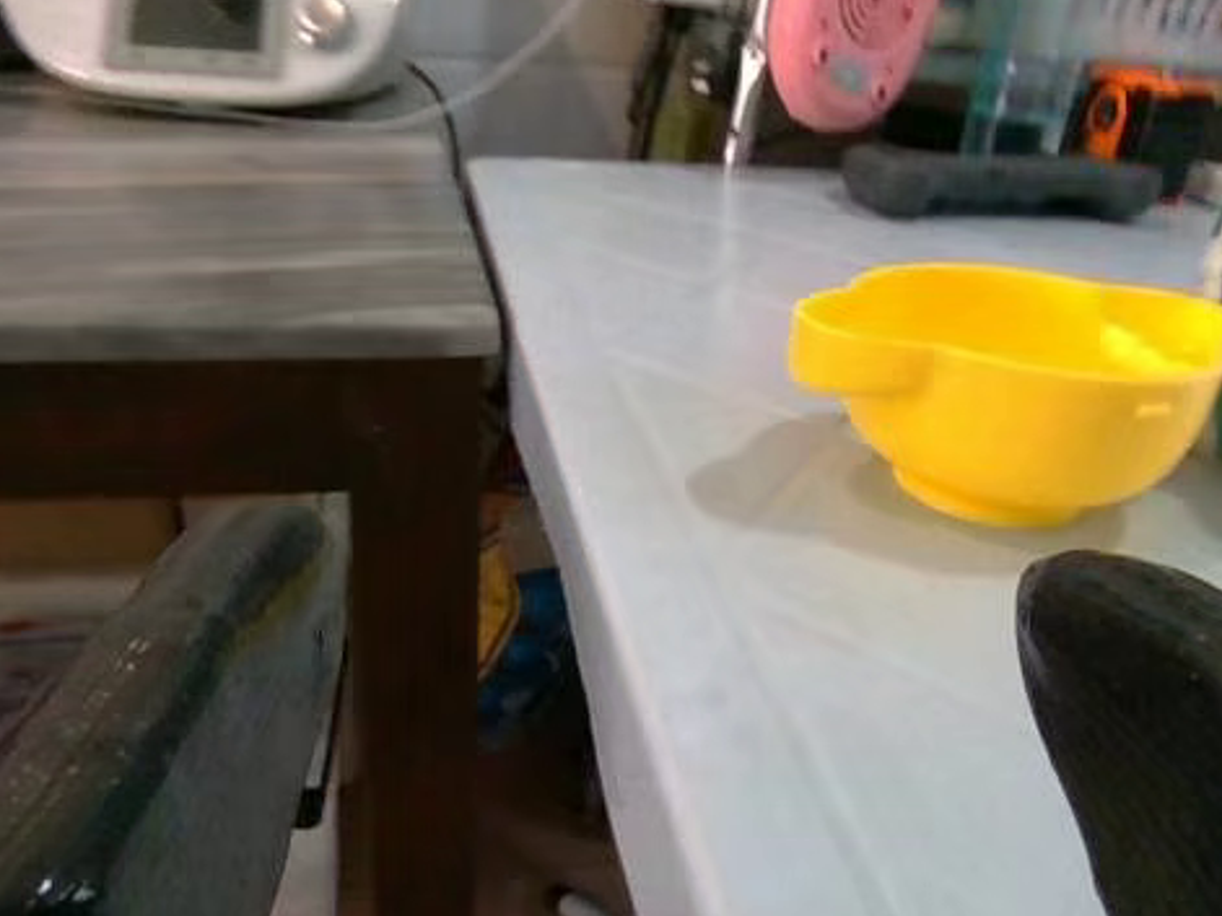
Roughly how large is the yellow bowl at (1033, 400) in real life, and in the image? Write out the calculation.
Actual span ≈ 11.1 cm
Edge pixels: (790, 364), (1203, 426)
Apparent span = √((1203 − 790)² + (426 − 364)²) = 418 px
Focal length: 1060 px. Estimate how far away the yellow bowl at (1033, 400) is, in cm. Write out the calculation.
Depth = focal length × actual span ÷ apparent span = 1060 × 11.1 ÷ 418 = 28.1 cm
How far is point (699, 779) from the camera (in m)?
0.208
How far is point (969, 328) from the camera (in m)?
0.356
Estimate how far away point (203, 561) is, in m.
0.083
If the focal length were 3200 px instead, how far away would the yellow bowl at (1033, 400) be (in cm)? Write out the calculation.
Depth = focal length × actual span ÷ apparent span = 3200 × 11.1 ÷ 418 = 85.0 cm
